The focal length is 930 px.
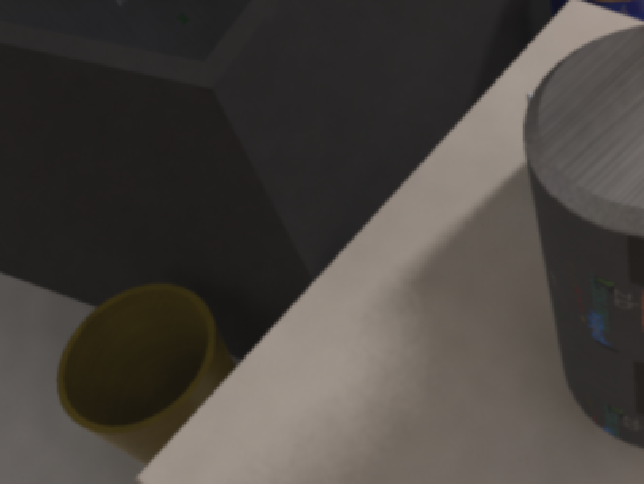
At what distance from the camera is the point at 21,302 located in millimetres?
556

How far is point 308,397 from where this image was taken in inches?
13.06

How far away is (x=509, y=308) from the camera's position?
0.33m

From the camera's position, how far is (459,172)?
0.37 meters

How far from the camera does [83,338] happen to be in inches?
16.20

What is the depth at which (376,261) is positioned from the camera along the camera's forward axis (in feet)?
1.17

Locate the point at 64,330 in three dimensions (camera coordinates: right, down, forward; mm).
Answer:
(-141, 48, 535)

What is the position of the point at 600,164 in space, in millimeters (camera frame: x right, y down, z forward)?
(62, -17, 203)

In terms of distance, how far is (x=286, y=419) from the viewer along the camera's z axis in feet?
1.08

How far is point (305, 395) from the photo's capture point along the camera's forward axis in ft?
1.09

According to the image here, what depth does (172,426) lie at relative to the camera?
38.1cm
